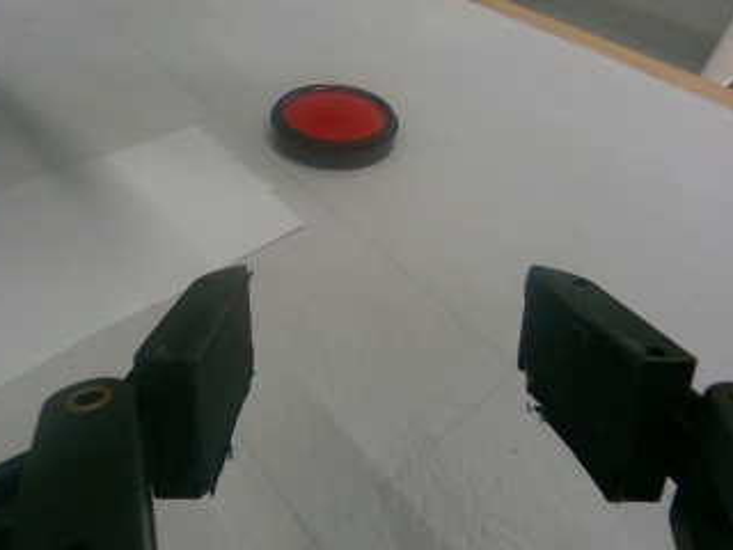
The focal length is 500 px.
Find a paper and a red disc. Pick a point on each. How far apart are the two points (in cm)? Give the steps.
Paper: pixel (21, 269), depth: about 19.3 cm
Red disc: pixel (330, 115), depth: about 26.8 cm
Offset in the image plane: about 14.5 cm
Depth offset = 26.8 - 19.3 = 7.5 cm
Distance = sqrt(offset in the image plane^2 + depth offset^2) = sqrt(14.5^2 + 7.5^2) = 16.3 cm
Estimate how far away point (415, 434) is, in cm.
15.9
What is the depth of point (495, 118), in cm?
30.4
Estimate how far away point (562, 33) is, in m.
0.459
